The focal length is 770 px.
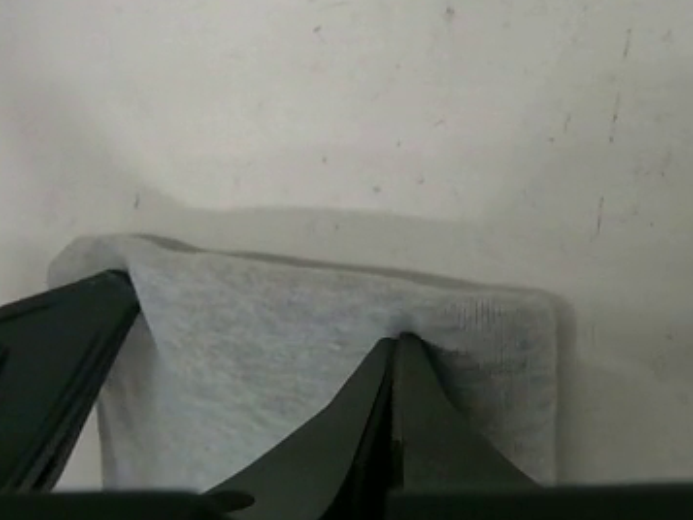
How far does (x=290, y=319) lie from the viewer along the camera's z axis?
184mm

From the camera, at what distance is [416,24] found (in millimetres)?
157

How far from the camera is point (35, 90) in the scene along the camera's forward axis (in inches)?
12.31

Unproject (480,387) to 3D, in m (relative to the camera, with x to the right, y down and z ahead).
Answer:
(0.026, 0.025, 0.146)

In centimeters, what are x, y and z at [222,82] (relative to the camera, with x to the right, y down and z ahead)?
(-3.4, -4.9, 21.4)

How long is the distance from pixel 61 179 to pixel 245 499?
259 mm

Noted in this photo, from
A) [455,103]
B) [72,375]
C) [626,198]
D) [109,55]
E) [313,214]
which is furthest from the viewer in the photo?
[109,55]

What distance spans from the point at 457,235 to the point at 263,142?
0.069m

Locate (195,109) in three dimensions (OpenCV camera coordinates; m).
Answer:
(-0.043, -0.044, 0.226)

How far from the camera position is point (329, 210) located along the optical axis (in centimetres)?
18.8

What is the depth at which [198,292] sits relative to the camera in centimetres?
20.6

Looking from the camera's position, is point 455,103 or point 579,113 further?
point 455,103

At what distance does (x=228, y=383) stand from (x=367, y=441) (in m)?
0.119

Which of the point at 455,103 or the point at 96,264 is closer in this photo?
the point at 455,103

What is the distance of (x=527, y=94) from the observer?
0.139 m

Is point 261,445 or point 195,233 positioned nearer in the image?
point 261,445

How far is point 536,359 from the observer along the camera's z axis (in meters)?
0.141

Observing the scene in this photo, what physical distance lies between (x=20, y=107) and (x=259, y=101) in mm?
169

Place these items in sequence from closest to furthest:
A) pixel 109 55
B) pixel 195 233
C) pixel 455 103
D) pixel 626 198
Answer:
pixel 626 198
pixel 455 103
pixel 195 233
pixel 109 55

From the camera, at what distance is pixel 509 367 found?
0.143m

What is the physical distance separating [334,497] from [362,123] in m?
0.112

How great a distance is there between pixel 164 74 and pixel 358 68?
8.7 centimetres

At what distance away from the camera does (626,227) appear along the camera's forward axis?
0.128m
